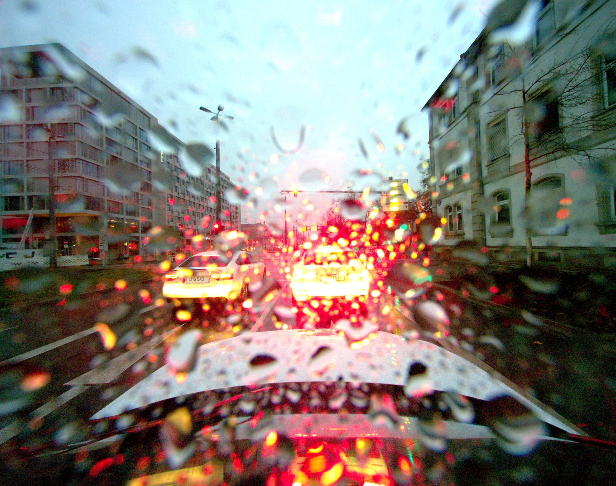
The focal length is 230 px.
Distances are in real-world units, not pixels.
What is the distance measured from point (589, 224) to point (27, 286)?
22161 millimetres

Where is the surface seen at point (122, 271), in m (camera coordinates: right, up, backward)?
(-13.01, -2.00, -15.82)

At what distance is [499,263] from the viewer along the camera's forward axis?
1196 cm

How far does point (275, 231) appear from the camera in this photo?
161ft

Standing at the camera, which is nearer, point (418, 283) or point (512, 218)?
point (418, 283)

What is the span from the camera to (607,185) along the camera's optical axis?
303 inches

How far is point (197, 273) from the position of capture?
5.23 metres

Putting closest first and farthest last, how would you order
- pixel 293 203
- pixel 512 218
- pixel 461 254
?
pixel 512 218 < pixel 461 254 < pixel 293 203

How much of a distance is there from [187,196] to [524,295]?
78776mm

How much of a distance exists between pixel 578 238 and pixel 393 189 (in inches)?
370

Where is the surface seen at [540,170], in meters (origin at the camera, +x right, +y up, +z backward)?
(9.68, 2.99, -9.79)

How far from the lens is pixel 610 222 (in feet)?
24.4

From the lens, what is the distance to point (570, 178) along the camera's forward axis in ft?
28.4

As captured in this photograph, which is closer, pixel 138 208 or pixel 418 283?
pixel 418 283

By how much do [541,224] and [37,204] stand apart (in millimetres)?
65462

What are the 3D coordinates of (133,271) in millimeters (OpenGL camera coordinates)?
(-11686, -1916, -15084)

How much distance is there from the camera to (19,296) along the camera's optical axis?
7312 mm

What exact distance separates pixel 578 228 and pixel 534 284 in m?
5.92

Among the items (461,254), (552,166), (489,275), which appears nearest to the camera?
(489,275)

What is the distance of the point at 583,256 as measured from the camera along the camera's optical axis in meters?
8.29

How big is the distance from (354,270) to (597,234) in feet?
30.7

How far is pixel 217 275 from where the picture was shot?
5180 mm
